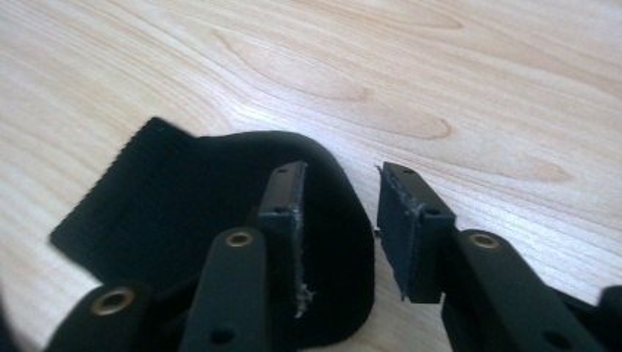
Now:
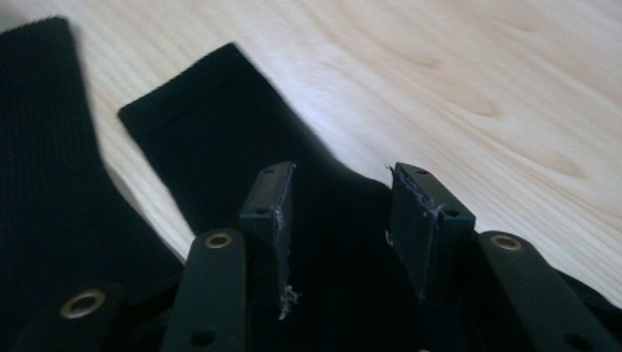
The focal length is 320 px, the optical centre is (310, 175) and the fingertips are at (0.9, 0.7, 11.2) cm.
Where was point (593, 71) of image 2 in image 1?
[543, 51]
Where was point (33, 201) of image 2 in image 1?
out of view
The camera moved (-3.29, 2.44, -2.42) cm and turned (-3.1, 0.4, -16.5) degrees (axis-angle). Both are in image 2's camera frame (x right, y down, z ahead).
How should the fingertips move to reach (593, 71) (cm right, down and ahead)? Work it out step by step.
In image 1: (543, 51)
Lens distortion: small
With the camera's turn undone = (543, 51) rotated by (3.1, -0.4, 16.5) degrees = (572, 104)
Parallax in y = 104 − 71 = 33 px
Pixels from centre = 104 − 175 = -71 px
Depth = (focal length × move down − pixels from centre × move ahead) / parallax = (320 × 2.44 − (-71) × (-2.42)) / 33 = (780.8 − 171.82) / 33 = 608.98 / 33 = 18.5 cm
Right of the camera ≈ 16.5 cm
Down from the camera ≈ -6.1 cm
From the fingertips = (right, down, depth) − fingertips = (16.5, -6.1, 18.5) − (0.9, 0.7, 11.2) = (15.6, -6.8, 7.3) cm
Would closing now pinch that exact spot? no
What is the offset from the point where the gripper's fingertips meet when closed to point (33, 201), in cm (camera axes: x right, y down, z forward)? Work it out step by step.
In image 1: out of view, so can't triangulate
Depth by eye ≈ 14.5 cm
Right of the camera ≈ -12.7 cm
Down from the camera ≈ 1.2 cm
From the fingertips = (right, down, depth) − fingertips = (-12.7, 1.2, 14.5) − (0.9, 0.7, 11.2) = (-13.6, 0.5, 3.3) cm
Would closing now pinch that exact spot? no
